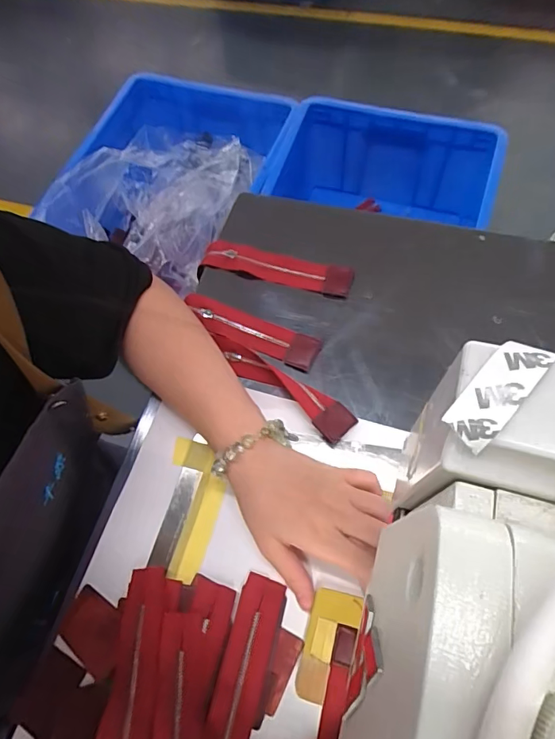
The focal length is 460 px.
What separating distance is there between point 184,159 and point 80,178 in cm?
24.6

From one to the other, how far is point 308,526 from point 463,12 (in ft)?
9.257

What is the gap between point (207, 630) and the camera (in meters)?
0.337

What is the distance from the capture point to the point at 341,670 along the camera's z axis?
319 mm

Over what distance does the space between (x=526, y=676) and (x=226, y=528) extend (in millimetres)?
300

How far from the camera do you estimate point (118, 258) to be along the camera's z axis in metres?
0.393

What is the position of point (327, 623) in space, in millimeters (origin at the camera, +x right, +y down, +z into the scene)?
(37, 185, 331)

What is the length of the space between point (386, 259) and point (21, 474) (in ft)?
1.215

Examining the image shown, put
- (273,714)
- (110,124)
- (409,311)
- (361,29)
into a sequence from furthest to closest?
(361,29)
(110,124)
(409,311)
(273,714)

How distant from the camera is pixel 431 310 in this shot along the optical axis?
1.430 feet

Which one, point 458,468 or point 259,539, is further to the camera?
point 259,539

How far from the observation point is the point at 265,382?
42.2 cm

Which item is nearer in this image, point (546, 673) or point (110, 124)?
point (546, 673)

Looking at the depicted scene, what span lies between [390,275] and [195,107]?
715 millimetres

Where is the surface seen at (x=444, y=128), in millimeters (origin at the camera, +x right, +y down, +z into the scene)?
(290, -419, 790)

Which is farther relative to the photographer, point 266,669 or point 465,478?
point 266,669

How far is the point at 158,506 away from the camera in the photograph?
38.8 cm

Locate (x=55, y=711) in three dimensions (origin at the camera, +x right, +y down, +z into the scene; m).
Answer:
(-0.160, 0.246, 0.328)

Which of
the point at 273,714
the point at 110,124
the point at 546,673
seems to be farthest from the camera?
the point at 110,124

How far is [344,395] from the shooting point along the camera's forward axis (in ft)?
1.344

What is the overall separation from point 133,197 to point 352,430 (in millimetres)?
671

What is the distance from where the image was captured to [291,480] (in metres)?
0.331

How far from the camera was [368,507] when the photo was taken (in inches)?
12.90
